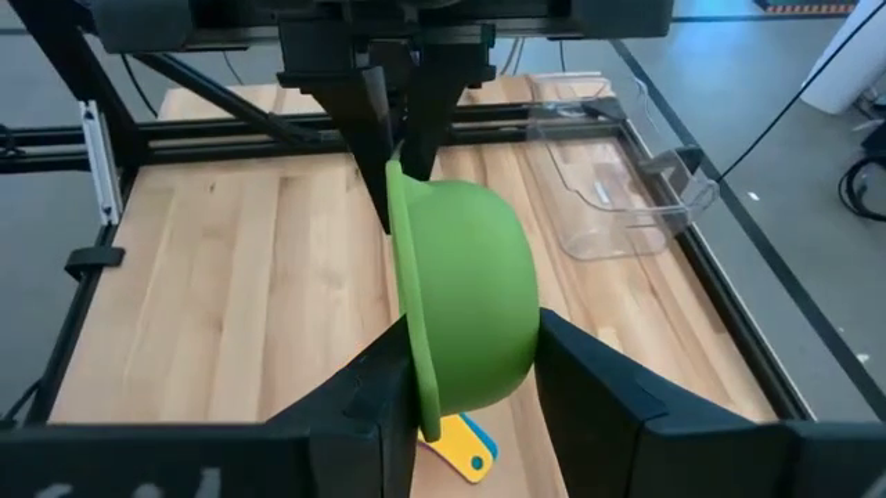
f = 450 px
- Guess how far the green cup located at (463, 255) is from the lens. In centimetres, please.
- 9.0 centimetres
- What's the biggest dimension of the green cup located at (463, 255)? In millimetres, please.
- 50 millimetres
